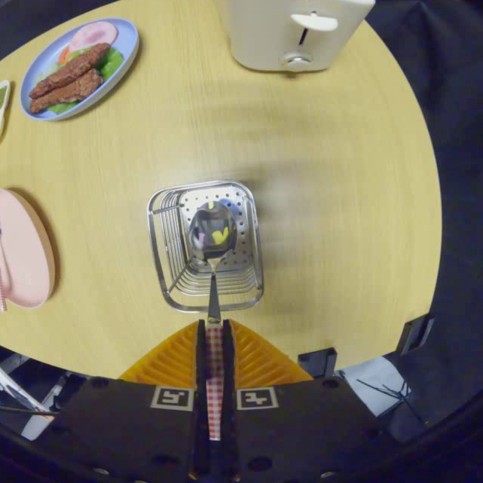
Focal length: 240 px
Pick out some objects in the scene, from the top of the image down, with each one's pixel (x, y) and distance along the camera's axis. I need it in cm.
green lettuce leaf: [111, 62], 23.5 cm
brown grilled meat: [75, 68], 20.6 cm
brown grilled meat: [88, 82], 21.5 cm

